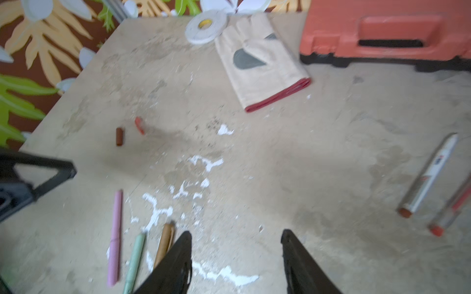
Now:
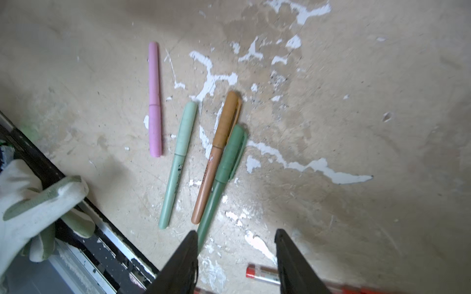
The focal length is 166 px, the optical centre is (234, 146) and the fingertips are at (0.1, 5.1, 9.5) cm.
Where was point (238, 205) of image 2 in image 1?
out of view
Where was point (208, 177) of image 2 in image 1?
out of view
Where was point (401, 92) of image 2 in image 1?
[266, 211]
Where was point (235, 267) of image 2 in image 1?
out of view
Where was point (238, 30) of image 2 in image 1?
[173, 177]
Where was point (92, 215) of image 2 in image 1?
out of view
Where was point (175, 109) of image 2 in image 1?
[130, 239]
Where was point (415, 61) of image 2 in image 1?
[269, 189]
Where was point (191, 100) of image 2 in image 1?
[142, 230]
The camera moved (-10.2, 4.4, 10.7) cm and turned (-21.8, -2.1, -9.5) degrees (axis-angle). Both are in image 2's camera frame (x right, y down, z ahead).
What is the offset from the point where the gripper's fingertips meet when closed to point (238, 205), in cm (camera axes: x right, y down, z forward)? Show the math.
Match in image 1: out of view, so can't triangulate
Estimated depth ≈ 17.4 cm
Right of the camera ≈ 0.4 cm
Down from the camera ≈ 5.8 cm
From the fingertips = (right, down, depth) − fingertips = (0.4, 5.8, 17.4) − (0.1, 5.1, 9.5) = (0.3, 0.7, 7.9) cm
Between the fingers? no
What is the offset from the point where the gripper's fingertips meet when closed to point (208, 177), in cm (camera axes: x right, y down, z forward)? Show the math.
Match in image 1: out of view, so can't triangulate
Estimated depth ≈ 17.3 cm
Right of the camera ≈ -2.7 cm
Down from the camera ≈ 3.0 cm
From the fingertips = (right, down, depth) − fingertips = (-2.7, 3.0, 17.3) − (0.1, 5.1, 9.5) = (-2.8, -2.1, 7.8) cm
Between the fingers? no
